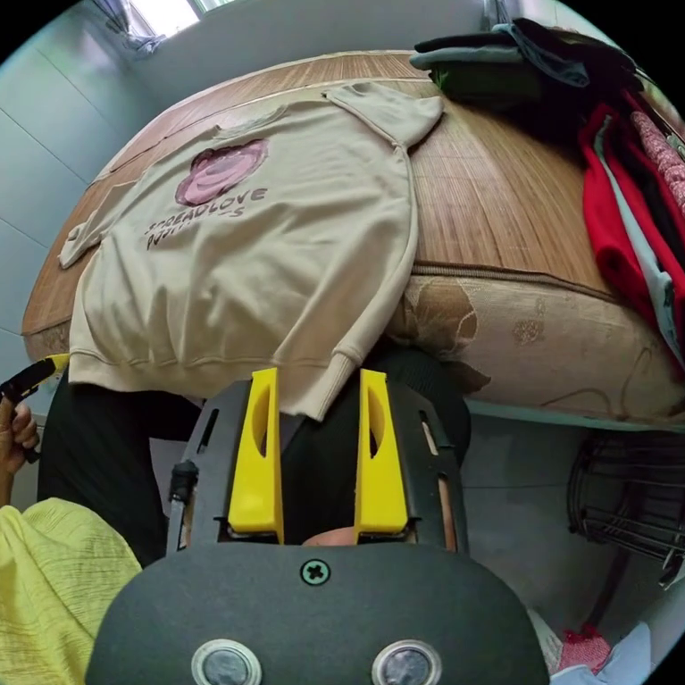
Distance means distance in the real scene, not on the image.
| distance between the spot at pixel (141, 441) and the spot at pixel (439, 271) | 445 mm. |
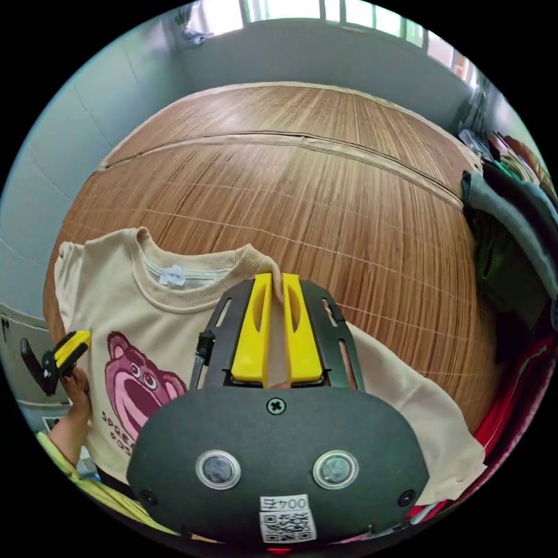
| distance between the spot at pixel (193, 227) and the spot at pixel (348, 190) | 205 mm. |
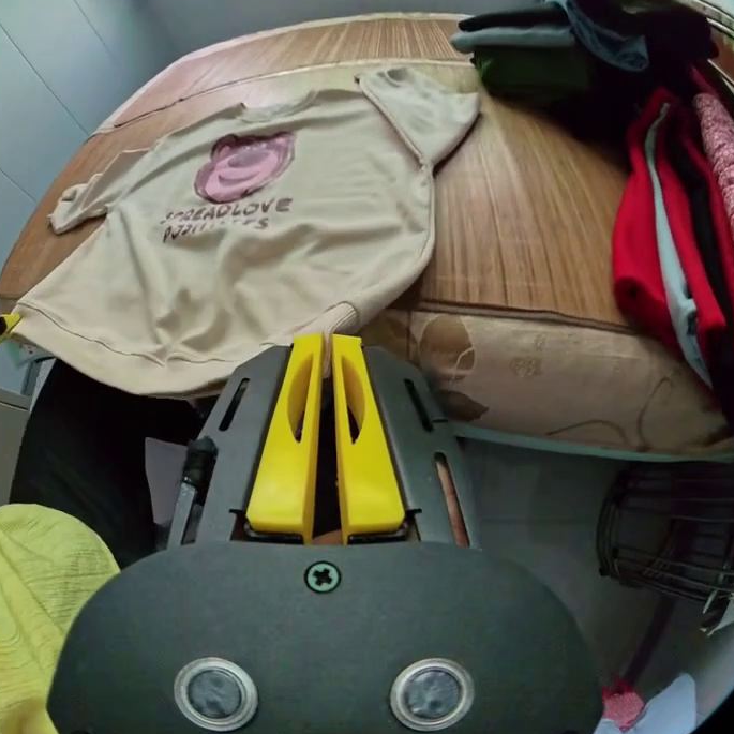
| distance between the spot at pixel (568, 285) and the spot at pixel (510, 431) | 179 mm. |
